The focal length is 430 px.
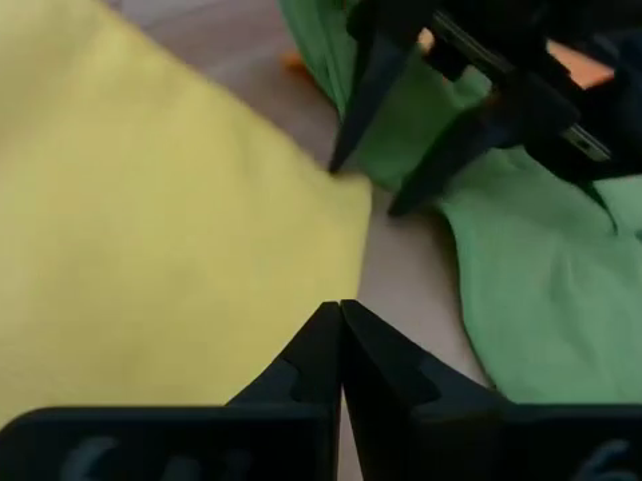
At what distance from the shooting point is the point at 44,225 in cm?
12.5

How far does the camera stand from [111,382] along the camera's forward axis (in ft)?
0.36

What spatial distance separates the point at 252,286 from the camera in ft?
0.48

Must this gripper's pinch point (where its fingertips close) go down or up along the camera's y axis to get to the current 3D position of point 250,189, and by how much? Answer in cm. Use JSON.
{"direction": "up", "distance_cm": 4.0}

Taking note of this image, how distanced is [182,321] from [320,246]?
6.4 centimetres

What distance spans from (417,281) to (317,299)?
0.172 ft

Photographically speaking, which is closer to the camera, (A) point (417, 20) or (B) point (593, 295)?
(A) point (417, 20)

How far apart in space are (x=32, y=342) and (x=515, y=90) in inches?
7.66

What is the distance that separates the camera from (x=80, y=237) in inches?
5.06

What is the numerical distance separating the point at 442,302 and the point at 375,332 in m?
0.11

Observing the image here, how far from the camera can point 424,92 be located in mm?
230

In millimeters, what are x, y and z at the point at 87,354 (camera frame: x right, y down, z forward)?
(-63, 31, 112)

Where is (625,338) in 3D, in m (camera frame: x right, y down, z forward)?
(0.162, 0.052, 0.237)

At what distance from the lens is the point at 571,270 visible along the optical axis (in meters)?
0.24

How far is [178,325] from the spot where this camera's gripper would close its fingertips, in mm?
51

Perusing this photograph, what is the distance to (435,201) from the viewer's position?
0.21 metres

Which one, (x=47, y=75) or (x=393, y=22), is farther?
(x=393, y=22)

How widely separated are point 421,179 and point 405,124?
45 millimetres

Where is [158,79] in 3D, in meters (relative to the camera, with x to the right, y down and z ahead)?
(-0.069, -0.069, 0.181)

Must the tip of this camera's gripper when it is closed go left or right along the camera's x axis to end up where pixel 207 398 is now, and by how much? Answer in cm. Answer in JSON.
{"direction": "left", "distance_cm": 3.6}

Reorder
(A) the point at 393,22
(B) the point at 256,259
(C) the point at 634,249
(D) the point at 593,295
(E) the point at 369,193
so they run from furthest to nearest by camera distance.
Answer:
(C) the point at 634,249 > (D) the point at 593,295 > (E) the point at 369,193 > (A) the point at 393,22 > (B) the point at 256,259

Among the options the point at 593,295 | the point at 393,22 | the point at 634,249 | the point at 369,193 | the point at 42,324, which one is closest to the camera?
the point at 42,324

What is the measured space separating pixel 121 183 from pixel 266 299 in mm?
64

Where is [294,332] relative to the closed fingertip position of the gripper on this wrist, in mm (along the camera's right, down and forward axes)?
(-13, 11, 36)

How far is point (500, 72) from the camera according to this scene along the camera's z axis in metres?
0.20

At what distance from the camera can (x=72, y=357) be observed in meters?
0.11

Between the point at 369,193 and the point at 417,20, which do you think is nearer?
the point at 417,20
